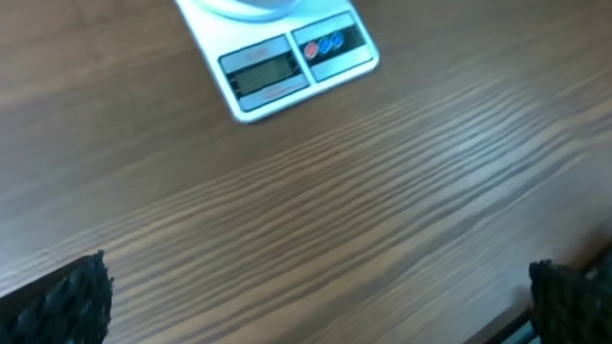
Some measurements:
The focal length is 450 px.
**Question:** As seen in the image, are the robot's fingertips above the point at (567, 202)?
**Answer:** no

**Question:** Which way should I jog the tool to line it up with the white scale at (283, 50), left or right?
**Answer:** left

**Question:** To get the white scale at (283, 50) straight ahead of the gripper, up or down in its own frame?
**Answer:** down

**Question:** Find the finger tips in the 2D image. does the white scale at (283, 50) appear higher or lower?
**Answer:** higher

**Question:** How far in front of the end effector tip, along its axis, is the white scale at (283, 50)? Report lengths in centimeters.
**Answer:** 32.6

